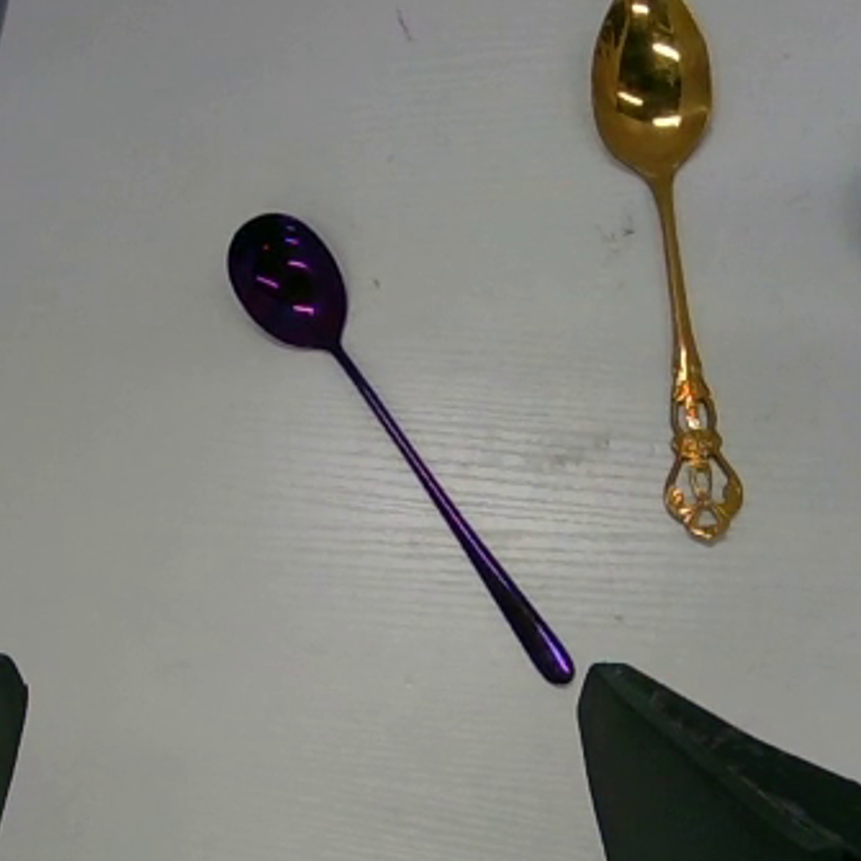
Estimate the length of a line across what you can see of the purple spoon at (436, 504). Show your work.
True span ≈ 20.5 cm
Edge pixels: (248, 222), (554, 681)
Span in pixels = √((554 − 248)² + (681 − 222)²) = 552 px
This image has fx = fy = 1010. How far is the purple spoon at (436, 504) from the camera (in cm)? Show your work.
Distance from the camera = focal length × true span ÷ span in pixels = 1010 × 20.5 ÷ 552 = 37.5 cm
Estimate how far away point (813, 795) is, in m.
0.091
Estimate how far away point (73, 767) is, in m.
0.379
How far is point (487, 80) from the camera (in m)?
0.396
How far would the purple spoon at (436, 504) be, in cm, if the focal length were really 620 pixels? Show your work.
Distance from the camera = focal length × true span ÷ span in pixels = 620 × 20.5 ÷ 552 = 23.0 cm
